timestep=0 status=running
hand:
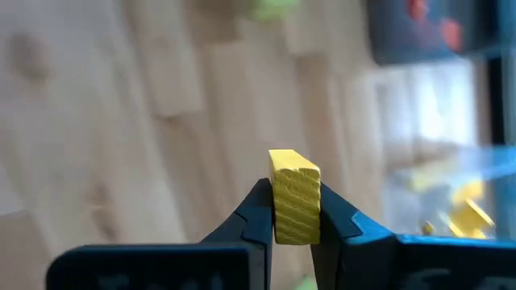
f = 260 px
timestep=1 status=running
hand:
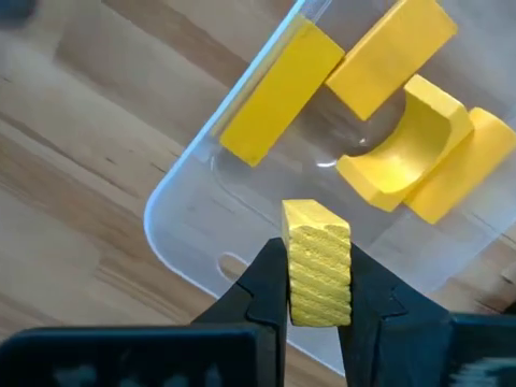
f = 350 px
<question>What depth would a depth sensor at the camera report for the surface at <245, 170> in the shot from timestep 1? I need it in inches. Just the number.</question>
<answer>8.6</answer>
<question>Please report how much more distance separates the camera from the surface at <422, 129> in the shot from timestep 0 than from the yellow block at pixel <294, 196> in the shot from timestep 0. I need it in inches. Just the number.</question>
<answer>9.4</answer>
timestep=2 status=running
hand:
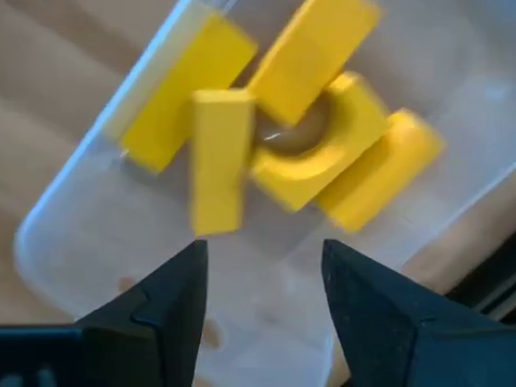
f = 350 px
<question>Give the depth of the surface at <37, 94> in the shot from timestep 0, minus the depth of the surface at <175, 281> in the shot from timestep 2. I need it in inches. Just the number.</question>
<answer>4.2</answer>
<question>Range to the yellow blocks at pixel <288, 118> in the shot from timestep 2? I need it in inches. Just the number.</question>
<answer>6.5</answer>
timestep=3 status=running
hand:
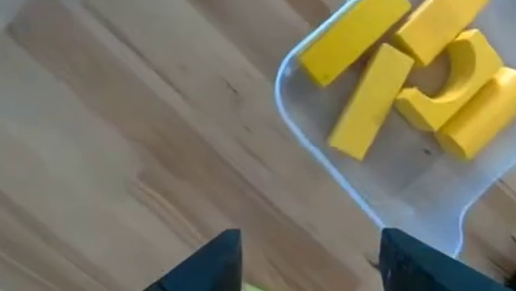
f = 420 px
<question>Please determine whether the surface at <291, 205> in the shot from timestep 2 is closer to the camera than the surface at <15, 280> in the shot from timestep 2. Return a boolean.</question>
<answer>true</answer>
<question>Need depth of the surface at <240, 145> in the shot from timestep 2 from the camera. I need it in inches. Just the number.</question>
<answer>6.2</answer>
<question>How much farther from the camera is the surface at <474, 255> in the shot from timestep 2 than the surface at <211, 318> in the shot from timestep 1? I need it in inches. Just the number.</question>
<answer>7.1</answer>
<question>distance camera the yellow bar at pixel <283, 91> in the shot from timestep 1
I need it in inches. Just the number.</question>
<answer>6.8</answer>
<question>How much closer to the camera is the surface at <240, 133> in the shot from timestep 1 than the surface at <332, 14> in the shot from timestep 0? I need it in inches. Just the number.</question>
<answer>3.0</answer>
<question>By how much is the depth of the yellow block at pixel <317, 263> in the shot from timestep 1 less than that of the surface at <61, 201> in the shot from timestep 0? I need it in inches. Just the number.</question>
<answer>4.4</answer>
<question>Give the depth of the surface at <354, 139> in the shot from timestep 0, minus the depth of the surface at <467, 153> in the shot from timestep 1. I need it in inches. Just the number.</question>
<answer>4.4</answer>
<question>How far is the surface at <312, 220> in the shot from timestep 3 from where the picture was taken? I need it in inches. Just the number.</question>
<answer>11.8</answer>
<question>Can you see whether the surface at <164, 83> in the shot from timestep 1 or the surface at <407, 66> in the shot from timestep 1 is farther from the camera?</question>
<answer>surface at <164, 83> in the shot from timestep 1</answer>
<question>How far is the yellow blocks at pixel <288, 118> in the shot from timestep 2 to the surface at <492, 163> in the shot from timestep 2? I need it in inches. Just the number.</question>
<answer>5.3</answer>
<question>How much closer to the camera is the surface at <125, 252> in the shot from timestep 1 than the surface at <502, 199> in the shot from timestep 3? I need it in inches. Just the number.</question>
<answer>2.4</answer>
